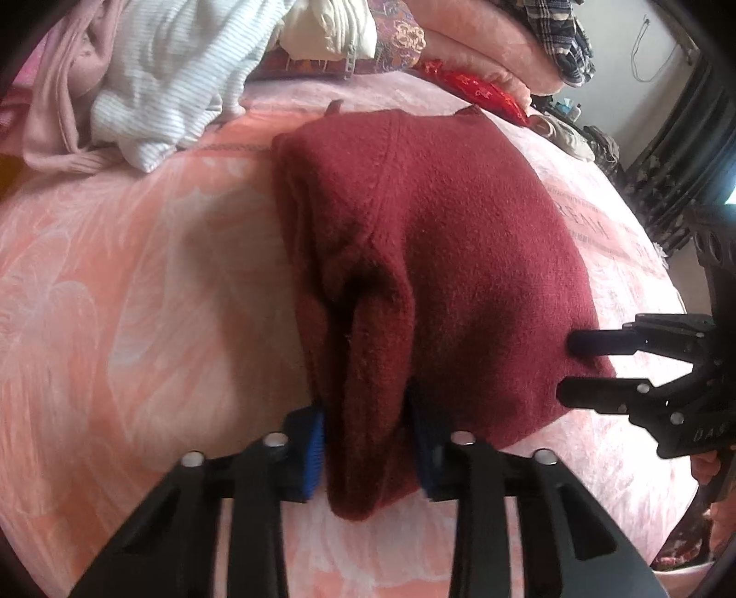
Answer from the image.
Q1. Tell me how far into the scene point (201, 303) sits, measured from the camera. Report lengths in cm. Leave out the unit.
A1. 15

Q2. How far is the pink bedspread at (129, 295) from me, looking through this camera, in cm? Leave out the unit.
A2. 14

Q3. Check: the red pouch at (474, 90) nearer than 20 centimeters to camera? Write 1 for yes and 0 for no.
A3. 0

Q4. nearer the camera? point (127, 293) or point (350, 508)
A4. point (350, 508)

